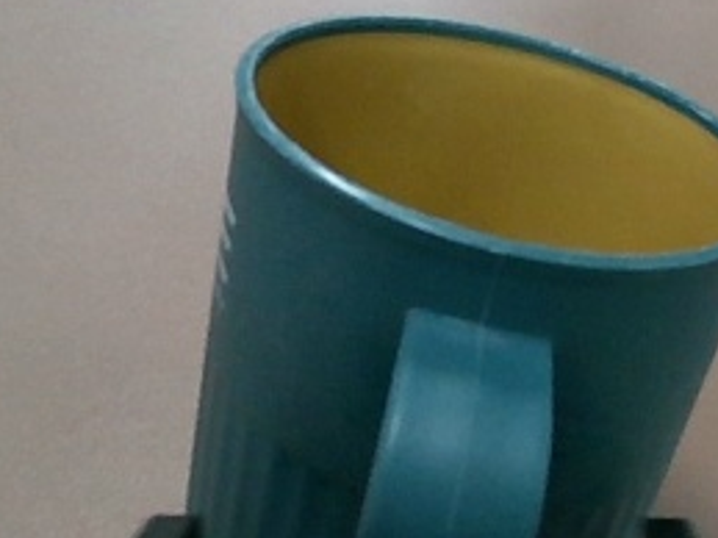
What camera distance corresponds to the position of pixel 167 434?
22.6cm

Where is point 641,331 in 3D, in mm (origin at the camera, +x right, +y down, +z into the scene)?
(35, 8, 130)

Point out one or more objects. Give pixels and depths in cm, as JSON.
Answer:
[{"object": "cup", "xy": [483, 278], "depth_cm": 12.2}]

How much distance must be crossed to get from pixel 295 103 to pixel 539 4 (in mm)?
424

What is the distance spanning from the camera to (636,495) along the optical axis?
156mm

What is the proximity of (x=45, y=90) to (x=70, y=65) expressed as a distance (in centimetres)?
2.5

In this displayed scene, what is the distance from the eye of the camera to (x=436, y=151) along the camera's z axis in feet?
0.643

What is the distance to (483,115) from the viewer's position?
194 millimetres

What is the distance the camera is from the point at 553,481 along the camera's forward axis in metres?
0.139

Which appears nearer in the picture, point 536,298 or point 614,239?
point 536,298

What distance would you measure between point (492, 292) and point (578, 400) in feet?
0.066

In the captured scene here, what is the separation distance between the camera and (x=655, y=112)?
0.594ft

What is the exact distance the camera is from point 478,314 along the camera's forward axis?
124 millimetres

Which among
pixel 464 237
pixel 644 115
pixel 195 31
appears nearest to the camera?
pixel 464 237

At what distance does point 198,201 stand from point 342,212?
7.45 inches

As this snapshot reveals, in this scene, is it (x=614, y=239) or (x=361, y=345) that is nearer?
(x=361, y=345)

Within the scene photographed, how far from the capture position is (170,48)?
40.8 centimetres

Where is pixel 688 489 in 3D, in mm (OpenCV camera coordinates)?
(73, 49, 237)
